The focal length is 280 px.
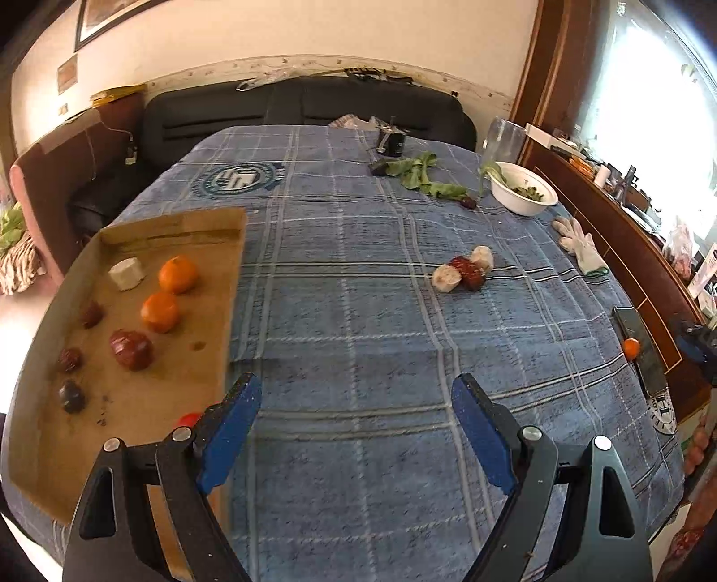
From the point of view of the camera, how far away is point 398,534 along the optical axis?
0.124 metres

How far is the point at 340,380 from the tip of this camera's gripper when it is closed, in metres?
0.069

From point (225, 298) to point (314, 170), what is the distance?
296 millimetres

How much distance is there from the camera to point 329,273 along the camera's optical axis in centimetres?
26.6

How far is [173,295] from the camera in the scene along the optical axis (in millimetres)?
213

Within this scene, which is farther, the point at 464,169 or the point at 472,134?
the point at 472,134

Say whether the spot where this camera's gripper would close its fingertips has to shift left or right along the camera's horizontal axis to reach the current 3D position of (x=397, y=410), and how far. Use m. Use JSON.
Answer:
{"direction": "right", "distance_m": 0.029}

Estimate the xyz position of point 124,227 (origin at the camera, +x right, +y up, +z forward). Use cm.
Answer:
(-26.9, 8.5, 22.6)

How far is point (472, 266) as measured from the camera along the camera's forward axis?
0.271 m

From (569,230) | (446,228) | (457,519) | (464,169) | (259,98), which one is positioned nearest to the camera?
(457,519)

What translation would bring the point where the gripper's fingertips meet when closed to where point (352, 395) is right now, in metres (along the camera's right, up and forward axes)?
(-0.003, -0.032, 0.058)

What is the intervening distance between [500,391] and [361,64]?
1600 mm

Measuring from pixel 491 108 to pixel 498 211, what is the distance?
1.386 meters

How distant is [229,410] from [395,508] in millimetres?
128

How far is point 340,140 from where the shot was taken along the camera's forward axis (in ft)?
1.786

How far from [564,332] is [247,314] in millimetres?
338

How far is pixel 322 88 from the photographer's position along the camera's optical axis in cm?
103.0

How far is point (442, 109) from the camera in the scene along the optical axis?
3.590 feet

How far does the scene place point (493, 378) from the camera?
0.208 metres

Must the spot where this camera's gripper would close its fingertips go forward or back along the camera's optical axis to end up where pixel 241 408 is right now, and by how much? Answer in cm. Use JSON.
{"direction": "back", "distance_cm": 4.3}

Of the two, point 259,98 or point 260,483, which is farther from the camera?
point 259,98

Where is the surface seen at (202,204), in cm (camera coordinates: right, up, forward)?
(-21.4, 13.4, 32.4)

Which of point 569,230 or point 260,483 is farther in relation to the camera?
point 569,230

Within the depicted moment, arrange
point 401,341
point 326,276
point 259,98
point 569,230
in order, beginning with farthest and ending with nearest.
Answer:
point 259,98 → point 569,230 → point 326,276 → point 401,341

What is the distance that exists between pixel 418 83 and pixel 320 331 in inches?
61.87

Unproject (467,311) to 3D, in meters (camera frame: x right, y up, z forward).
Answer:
(0.108, -0.010, 0.256)

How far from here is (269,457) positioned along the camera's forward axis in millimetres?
149
